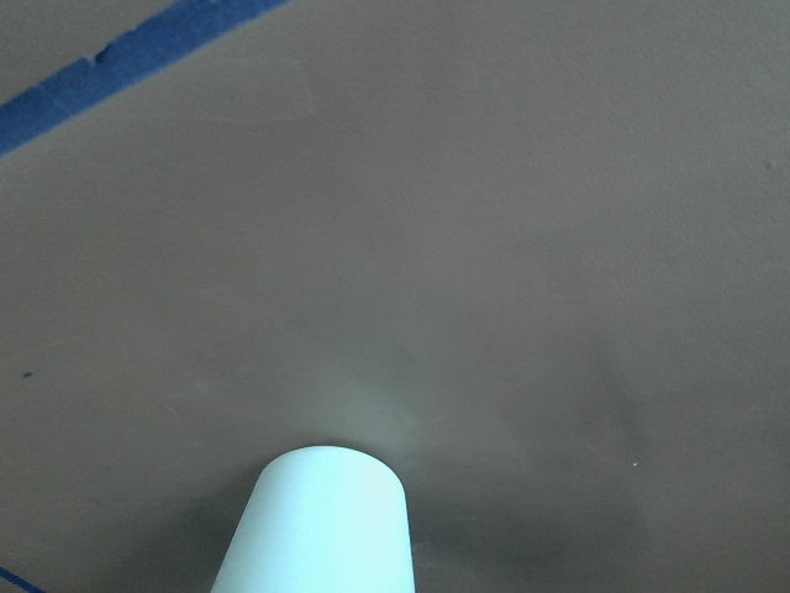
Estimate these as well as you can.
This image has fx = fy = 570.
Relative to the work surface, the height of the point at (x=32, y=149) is 0 centimeters.
